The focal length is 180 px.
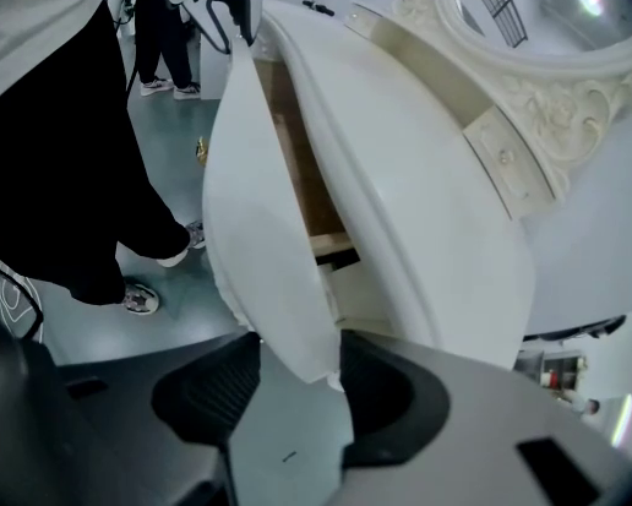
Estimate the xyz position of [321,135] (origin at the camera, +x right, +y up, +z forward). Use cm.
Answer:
(0.4, 6.7, 9.4)

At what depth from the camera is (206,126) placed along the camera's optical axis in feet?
2.888

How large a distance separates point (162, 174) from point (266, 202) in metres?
1.069

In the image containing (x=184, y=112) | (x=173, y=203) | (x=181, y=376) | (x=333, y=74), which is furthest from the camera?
(x=184, y=112)

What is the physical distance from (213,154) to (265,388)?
2.830 ft

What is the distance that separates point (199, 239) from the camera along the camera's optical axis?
69.5 centimetres

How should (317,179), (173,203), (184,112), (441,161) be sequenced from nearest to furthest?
(441,161) → (317,179) → (173,203) → (184,112)

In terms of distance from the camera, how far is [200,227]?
70.2 centimetres

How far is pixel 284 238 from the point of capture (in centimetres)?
9.4

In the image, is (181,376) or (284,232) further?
(284,232)

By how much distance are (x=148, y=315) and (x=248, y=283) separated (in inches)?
33.03

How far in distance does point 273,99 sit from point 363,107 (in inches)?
10.06

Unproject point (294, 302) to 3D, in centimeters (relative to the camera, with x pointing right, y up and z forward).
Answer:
(-1.0, -2.5, 9.1)

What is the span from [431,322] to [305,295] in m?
0.061

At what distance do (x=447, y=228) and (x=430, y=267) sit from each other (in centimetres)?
3.9

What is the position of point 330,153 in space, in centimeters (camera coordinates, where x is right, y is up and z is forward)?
(0.8, 5.3, 9.2)

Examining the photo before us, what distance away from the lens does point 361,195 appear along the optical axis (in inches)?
3.35

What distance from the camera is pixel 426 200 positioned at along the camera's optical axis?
10.0 cm

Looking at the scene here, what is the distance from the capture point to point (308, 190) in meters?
0.239

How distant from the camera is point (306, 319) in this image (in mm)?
92

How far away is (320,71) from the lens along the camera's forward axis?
0.107m

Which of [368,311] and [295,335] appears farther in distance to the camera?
[368,311]

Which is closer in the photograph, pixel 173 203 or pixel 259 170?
pixel 259 170
